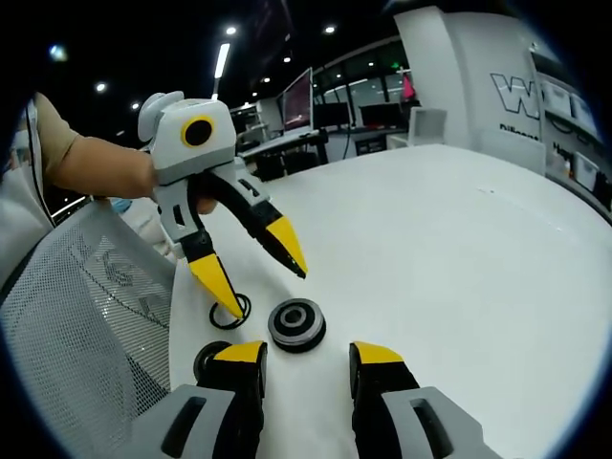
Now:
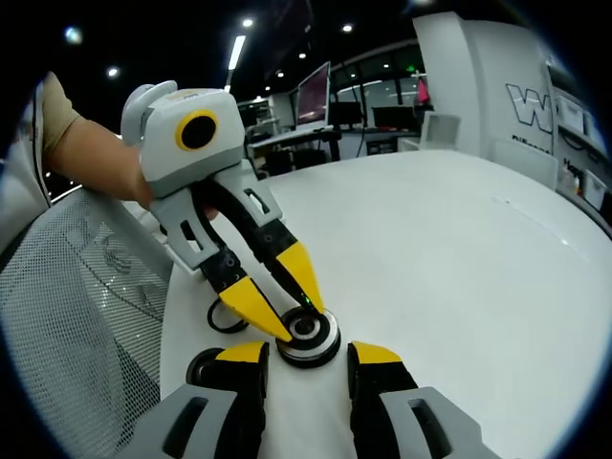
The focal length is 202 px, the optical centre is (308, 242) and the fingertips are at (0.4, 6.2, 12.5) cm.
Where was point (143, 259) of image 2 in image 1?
[146, 269]
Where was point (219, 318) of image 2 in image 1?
[220, 317]
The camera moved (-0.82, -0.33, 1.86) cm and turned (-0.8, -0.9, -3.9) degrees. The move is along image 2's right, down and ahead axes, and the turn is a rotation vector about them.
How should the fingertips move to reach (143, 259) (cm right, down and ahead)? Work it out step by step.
In image 1: (146, 269)
Lens distortion: too large to triangulate
Depth by eye ≈ 22.5 cm
Right of the camera ≈ -24.3 cm
Down from the camera ≈ 2.5 cm
From the fingertips = (right, down, depth) − fingertips = (-24.3, 2.5, 22.5) − (0.4, 6.2, 12.5) = (-24.7, -3.7, 10.0) cm
Between the fingers? no
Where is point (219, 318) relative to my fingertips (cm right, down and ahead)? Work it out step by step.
In image 1: (220, 317)
Lens distortion: too large to triangulate
Depth by eye ≈ 15.8 cm
Right of the camera ≈ -7.9 cm
Down from the camera ≈ 6.8 cm
From the fingertips = (right, down, depth) − fingertips = (-7.9, 6.8, 15.8) − (0.4, 6.2, 12.5) = (-8.3, 0.6, 3.3) cm
Between the fingers? no
